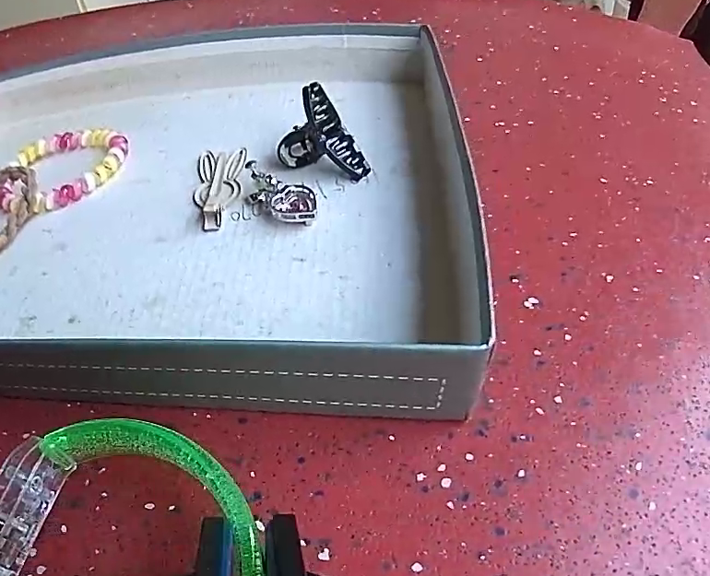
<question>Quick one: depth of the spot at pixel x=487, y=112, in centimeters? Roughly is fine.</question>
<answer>28</answer>
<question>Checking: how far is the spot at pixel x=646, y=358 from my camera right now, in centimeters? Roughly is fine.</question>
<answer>18</answer>
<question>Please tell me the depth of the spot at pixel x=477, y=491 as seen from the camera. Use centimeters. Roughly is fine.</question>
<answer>15</answer>
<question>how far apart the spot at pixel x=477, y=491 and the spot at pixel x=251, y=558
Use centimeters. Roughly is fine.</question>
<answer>7</answer>
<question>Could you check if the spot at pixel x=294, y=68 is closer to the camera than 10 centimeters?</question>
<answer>No.</answer>
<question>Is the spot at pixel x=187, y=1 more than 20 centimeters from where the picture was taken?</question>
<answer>Yes.</answer>
